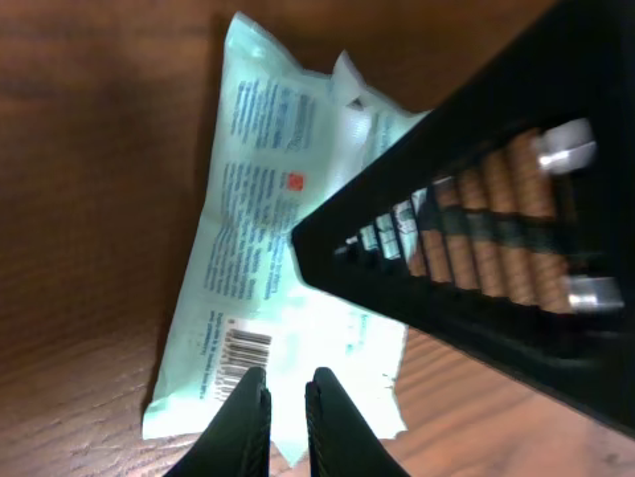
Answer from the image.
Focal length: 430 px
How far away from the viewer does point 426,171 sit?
Its depth is about 7.7 cm.
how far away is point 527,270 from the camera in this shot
Approximately 7.4 cm.
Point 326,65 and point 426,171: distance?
It's about 11.3 cm.
